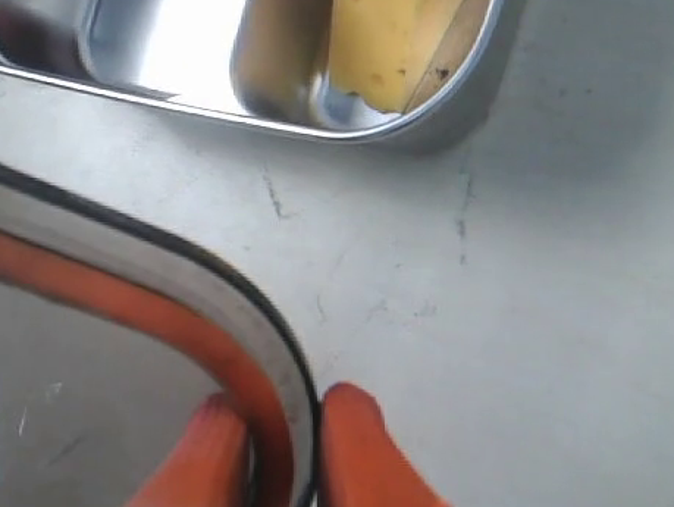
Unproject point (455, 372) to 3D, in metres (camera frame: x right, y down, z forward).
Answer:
(0.039, 0.039, 0.242)

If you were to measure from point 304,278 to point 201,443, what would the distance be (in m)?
0.175

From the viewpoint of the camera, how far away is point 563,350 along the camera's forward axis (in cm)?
22.9

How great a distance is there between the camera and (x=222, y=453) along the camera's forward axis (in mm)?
92

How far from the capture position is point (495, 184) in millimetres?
244

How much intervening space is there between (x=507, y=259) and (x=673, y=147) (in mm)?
58

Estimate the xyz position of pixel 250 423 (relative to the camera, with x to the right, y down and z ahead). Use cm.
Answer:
(-1.3, 2.5, 10.7)

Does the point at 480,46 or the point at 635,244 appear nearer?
the point at 480,46

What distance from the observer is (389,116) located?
257 mm

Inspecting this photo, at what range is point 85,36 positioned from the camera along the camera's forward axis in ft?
1.063

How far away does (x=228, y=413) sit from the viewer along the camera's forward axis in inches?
4.09

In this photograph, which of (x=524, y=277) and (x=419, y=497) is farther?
(x=524, y=277)

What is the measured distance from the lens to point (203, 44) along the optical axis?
0.300m

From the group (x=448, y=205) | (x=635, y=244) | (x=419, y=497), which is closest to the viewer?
(x=419, y=497)

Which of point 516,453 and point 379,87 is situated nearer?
point 516,453

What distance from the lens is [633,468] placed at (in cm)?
21.7

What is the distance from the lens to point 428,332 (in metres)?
0.247

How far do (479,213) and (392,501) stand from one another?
6.77 inches

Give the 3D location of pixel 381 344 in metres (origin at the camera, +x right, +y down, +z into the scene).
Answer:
(0.015, 0.032, 0.254)

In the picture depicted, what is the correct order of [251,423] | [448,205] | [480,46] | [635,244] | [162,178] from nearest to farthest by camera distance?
[251,423] < [480,46] < [635,244] < [448,205] < [162,178]

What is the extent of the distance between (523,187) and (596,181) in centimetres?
2.2

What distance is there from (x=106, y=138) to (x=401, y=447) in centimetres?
18.6

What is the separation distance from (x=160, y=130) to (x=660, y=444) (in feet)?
0.718
